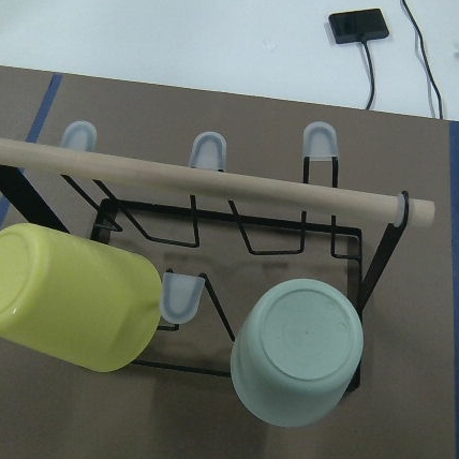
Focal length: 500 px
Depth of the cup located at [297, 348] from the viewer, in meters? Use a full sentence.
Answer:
The distance from the camera to the cup located at [297, 348] is 0.243 meters.
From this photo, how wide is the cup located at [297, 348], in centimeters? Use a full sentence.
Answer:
The cup located at [297, 348] has a width of 6.1 centimeters.
